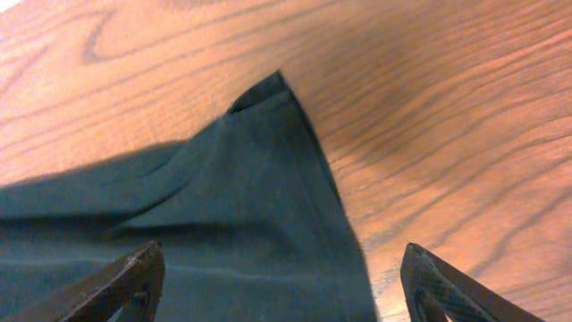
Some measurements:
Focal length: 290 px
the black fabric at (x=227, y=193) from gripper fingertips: 117 millimeters
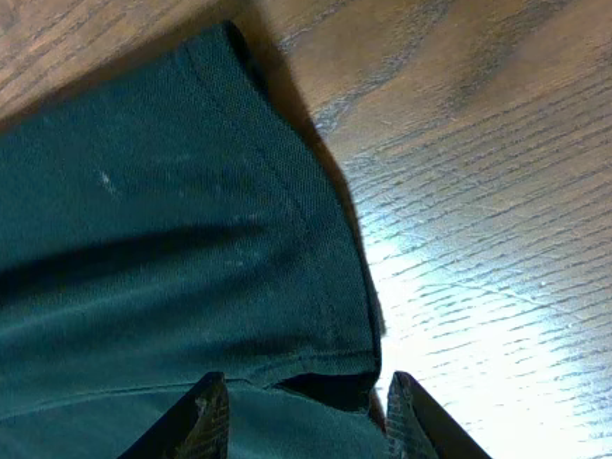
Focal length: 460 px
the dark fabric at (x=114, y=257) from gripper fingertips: 128 millimeters
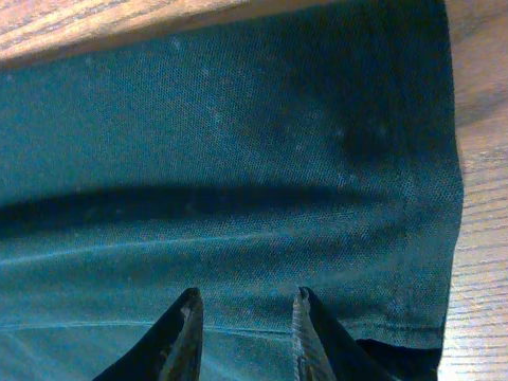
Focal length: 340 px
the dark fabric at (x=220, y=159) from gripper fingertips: 64 millimeters
